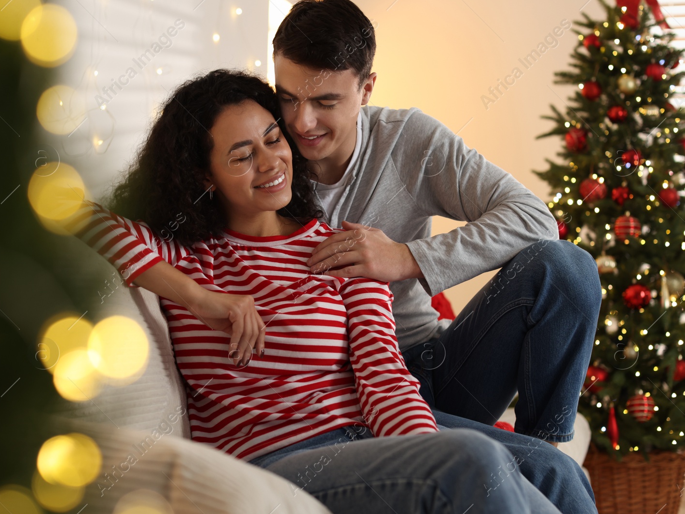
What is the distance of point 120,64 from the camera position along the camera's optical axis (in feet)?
4.51

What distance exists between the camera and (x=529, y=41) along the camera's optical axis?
10.5 ft

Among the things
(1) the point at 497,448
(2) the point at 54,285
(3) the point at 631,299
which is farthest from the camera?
(3) the point at 631,299

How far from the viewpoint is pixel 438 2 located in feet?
11.0

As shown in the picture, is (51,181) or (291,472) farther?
(291,472)

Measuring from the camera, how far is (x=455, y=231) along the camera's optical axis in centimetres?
132

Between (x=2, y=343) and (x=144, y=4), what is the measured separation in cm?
151

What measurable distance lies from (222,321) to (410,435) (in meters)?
0.36

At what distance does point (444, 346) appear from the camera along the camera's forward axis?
1398 mm

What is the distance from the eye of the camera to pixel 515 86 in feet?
10.7

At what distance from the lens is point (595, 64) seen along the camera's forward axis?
241 cm

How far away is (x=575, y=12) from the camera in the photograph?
3107 millimetres

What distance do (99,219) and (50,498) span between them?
332mm

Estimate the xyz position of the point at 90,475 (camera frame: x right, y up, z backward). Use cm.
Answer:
(-21, -18, -49)

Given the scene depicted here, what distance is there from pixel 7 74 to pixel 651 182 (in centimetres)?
233

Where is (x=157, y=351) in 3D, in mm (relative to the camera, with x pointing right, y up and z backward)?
(-290, -147, -943)

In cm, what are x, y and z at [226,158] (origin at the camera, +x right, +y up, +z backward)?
(-22, 18, -112)

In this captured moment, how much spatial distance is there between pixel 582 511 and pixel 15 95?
3.50ft

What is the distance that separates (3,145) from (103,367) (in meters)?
0.30

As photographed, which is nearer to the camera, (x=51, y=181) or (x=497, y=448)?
(x=51, y=181)

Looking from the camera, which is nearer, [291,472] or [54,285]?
[54,285]

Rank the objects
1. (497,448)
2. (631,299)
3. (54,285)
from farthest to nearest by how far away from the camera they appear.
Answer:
(631,299) → (497,448) → (54,285)

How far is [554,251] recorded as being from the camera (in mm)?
1267
